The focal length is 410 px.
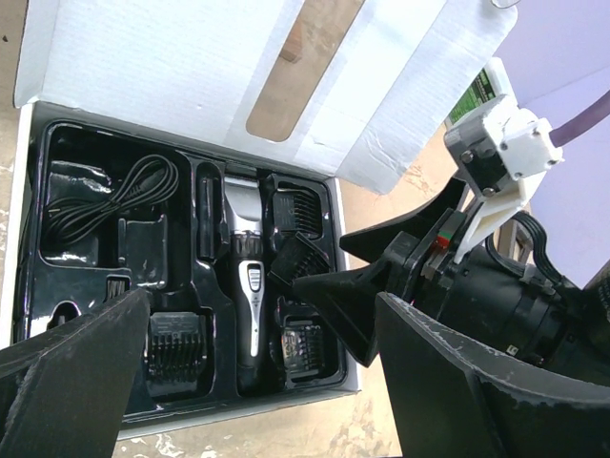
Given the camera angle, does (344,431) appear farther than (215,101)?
Yes

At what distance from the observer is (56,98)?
0.811 feet

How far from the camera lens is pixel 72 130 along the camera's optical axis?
10.32 inches

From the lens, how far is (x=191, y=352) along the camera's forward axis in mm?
287

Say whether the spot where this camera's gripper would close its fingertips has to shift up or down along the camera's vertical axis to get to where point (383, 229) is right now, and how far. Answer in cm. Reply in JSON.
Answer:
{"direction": "up", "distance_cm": 2.5}

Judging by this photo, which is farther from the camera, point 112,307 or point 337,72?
point 337,72

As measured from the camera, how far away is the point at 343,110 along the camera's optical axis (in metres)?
0.361

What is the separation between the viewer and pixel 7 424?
6.7cm

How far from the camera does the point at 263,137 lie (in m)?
0.343

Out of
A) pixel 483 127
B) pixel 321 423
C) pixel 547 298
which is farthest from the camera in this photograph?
pixel 321 423

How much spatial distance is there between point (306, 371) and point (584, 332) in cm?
20.5

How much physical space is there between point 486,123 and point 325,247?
8.57 inches

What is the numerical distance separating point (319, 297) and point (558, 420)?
9.47 inches

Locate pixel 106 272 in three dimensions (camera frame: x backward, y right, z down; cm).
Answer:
(-25.9, -13.0, 2.8)

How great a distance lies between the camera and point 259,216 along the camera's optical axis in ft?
1.177

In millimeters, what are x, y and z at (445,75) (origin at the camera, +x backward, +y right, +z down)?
(-346, 116, -127)

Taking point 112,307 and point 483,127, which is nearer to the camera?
point 112,307

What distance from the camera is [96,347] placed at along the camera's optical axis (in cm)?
10.2

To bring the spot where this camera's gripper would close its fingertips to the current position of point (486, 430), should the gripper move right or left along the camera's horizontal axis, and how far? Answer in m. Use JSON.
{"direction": "right", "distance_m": 0.047}

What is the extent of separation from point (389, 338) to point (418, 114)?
0.913ft

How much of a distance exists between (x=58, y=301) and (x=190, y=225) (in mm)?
105

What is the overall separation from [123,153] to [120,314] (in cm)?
20.9

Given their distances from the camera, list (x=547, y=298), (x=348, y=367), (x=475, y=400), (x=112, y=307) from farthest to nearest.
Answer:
(x=348, y=367)
(x=547, y=298)
(x=112, y=307)
(x=475, y=400)

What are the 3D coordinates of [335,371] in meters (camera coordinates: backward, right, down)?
(-0.359, 0.027, 0.125)

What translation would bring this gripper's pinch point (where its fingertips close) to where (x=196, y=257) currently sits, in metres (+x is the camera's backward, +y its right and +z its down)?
(-0.157, -0.065, -0.004)

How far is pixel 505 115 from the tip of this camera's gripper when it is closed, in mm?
145

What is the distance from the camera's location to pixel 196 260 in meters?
0.303
